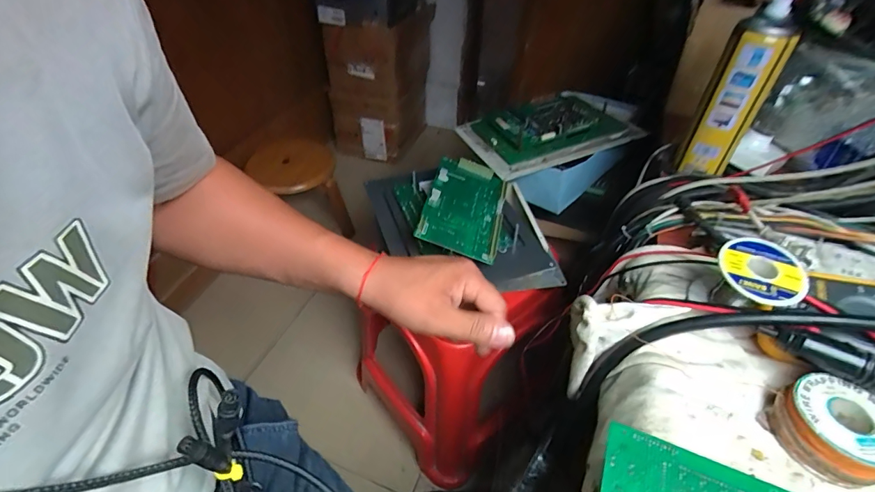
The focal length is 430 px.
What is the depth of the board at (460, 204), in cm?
67.2
